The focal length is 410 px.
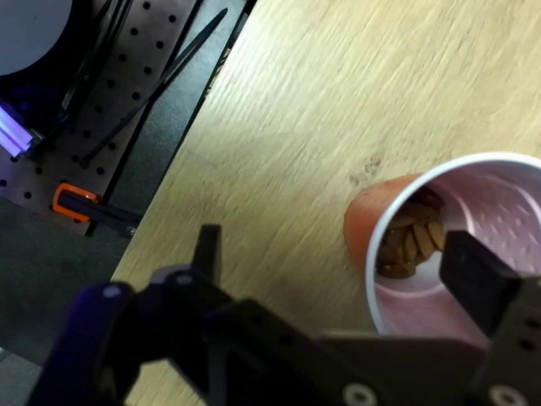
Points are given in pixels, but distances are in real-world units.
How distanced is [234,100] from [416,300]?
0.181 metres

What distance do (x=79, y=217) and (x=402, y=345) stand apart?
1.333 ft

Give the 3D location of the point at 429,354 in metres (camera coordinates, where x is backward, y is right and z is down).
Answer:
(-0.093, 0.035, 0.033)

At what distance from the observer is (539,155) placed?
0.300m

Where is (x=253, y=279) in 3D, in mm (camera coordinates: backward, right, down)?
(-300, -12, 56)

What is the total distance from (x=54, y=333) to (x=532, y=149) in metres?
0.478

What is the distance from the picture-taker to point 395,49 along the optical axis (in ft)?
0.954

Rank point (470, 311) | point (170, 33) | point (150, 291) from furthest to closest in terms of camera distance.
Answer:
1. point (170, 33)
2. point (470, 311)
3. point (150, 291)

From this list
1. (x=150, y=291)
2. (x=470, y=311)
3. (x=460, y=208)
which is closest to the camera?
(x=150, y=291)

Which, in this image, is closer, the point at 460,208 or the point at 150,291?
the point at 150,291

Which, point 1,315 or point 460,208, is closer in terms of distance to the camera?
point 460,208

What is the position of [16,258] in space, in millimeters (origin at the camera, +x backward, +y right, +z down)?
(-437, -278, 61)

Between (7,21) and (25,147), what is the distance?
11.6 cm

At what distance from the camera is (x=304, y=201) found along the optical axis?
29.7 cm

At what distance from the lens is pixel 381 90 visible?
11.52 inches

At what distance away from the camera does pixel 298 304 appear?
30.3 centimetres

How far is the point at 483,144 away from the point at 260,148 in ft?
0.510

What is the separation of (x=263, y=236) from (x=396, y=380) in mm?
216

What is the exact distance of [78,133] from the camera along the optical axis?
1.383 ft

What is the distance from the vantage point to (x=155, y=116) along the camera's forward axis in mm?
424

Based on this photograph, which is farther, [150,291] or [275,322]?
[150,291]

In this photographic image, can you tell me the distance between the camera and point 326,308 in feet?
0.996

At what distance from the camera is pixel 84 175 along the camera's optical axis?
42.5 cm
